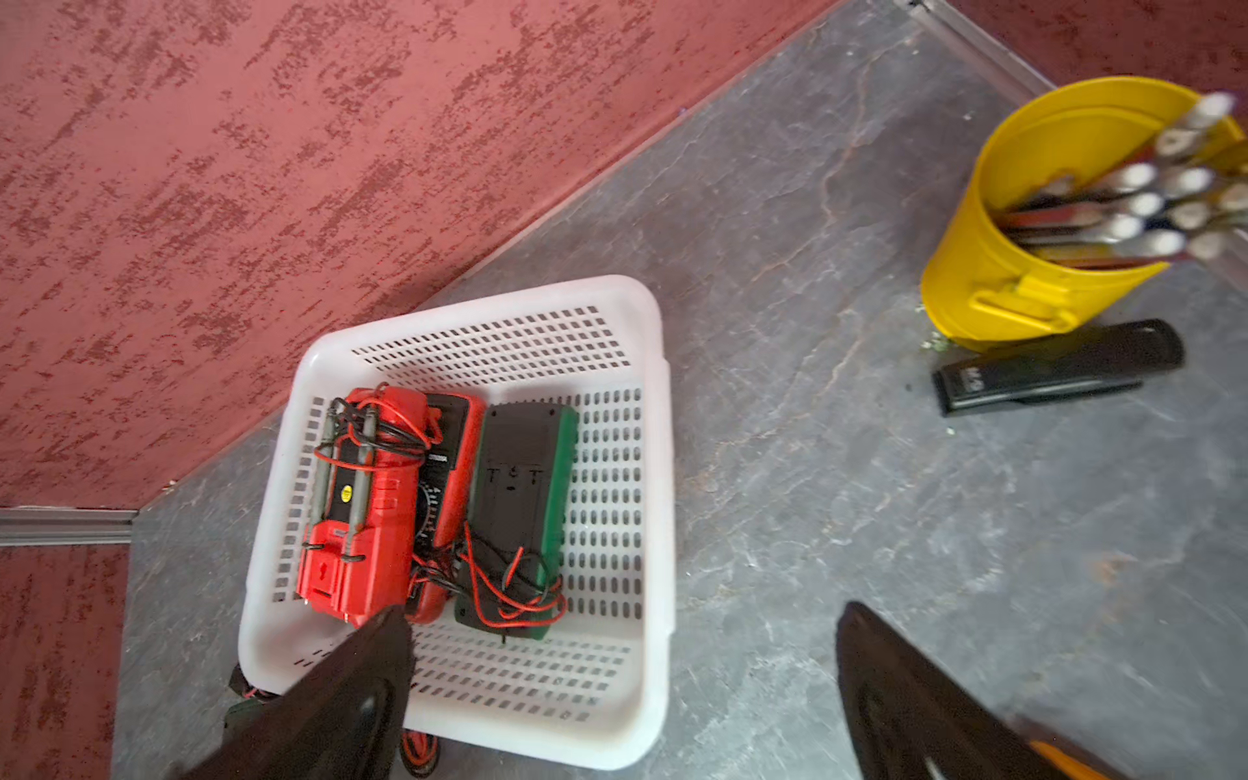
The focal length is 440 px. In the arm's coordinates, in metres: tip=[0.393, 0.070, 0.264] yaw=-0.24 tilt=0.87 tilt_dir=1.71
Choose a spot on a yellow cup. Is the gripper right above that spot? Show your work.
Yellow cup: pixel (978, 267)
Going straight down, the gripper lands at: (760, 569)
Gap right in the picture ≈ 0.137 m
Gap up in the picture ≈ 0.149 m
Picture right, in the arm's axes = (cos(yaw), sin(yaw)) = (cos(-0.24), sin(-0.24)) = (0.971, -0.238)
Picture up, in the arm's axes = (-sin(yaw), cos(yaw)) = (0.238, 0.971)
Move = gap right · picture right + gap up · picture up = 0.137 · (0.971, -0.238) + 0.149 · (0.238, 0.971) = (0.168, 0.112) m
New position = tip + move = (0.393, 0.070) + (0.168, 0.112) = (0.561, 0.182) m
Distance to move = √(0.168² + 0.112²) = 0.202 m
Lined up (within 0.02 m)? 0.202 ≥ 0.02, so no
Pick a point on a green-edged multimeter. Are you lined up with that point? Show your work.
Green-edged multimeter: pixel (524, 499)
Going straight down, the gripper lands at: (760, 569)
Gap right in the picture ≈ -0.173 m
Gap up in the picture ≈ 0.046 m
Picture right, in the arm's axes = (cos(yaw), sin(yaw)) = (cos(-0.24), sin(-0.24)) = (0.971, -0.238)
Picture up, in the arm's axes = (-sin(yaw), cos(yaw)) = (0.238, 0.971)
Move = gap right · picture right + gap up · picture up = -0.173 · (0.971, -0.238) + 0.046 · (0.238, 0.971) = (-0.157, 0.086) m
New position = tip + move = (0.393, 0.070) + (-0.157, 0.086) = (0.236, 0.156) m
Distance to move = √((-0.157)² + 0.086²) = 0.179 m
Lined up (within 0.02 m)? 0.179 ≥ 0.02, so no
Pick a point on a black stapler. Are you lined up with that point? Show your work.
Black stapler: pixel (1057, 368)
Going straight down, the gripper lands at: (760, 569)
Gap right in the picture ≈ 0.175 m
Gap up in the picture ≈ 0.105 m
Picture right, in the arm's axes = (cos(yaw), sin(yaw)) = (cos(-0.24), sin(-0.24)) = (0.971, -0.238)
Picture up, in the arm's axes = (-sin(yaw), cos(yaw)) = (0.238, 0.971)
Move = gap right · picture right + gap up · picture up = 0.175 · (0.971, -0.238) + 0.105 · (0.238, 0.971) = (0.195, 0.060) m
New position = tip + move = (0.393, 0.070) + (0.195, 0.060) = (0.588, 0.130) m
Distance to move = √(0.195² + 0.060²) = 0.204 m
Lined up (within 0.02 m)? 0.204 ≥ 0.02, so no
